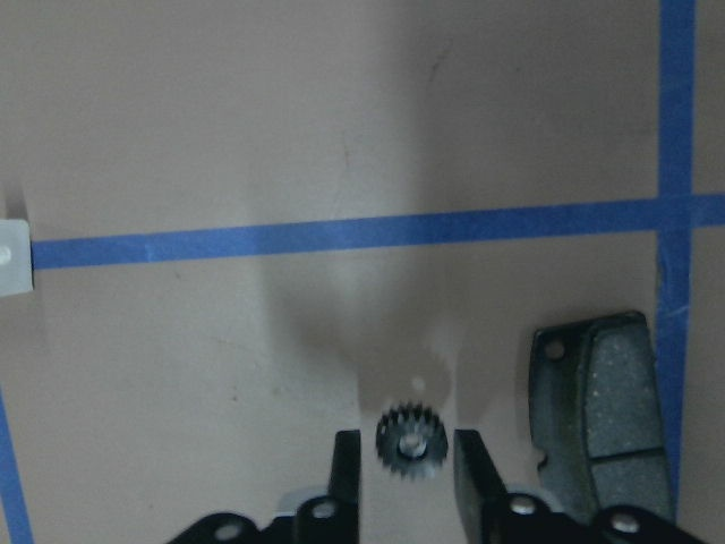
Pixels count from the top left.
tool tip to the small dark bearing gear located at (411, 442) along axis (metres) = 0.019
